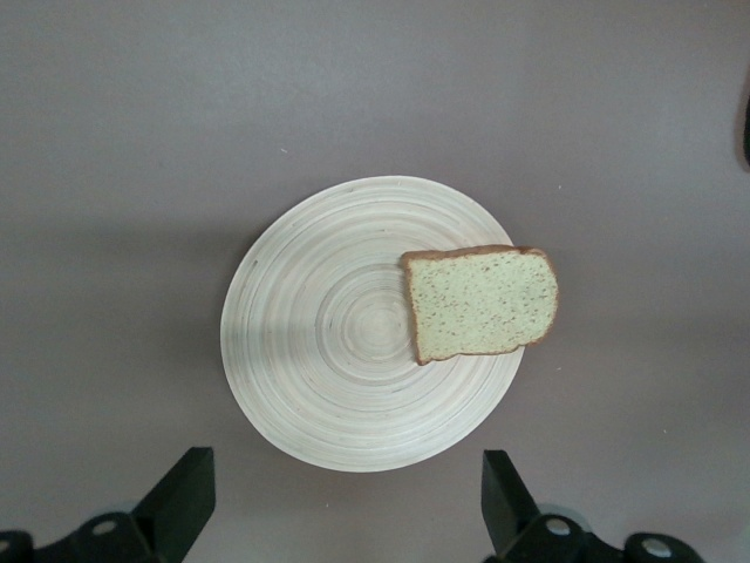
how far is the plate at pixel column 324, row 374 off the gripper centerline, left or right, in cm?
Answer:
4.5cm to the left
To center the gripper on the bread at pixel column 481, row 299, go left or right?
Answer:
right
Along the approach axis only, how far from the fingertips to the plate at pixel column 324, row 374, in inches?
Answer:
11.4in
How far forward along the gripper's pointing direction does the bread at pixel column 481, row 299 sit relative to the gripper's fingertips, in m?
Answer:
0.278m
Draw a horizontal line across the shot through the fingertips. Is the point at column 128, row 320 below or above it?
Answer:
above
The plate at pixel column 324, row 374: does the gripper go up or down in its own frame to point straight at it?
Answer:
down
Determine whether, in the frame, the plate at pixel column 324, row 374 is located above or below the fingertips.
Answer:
above
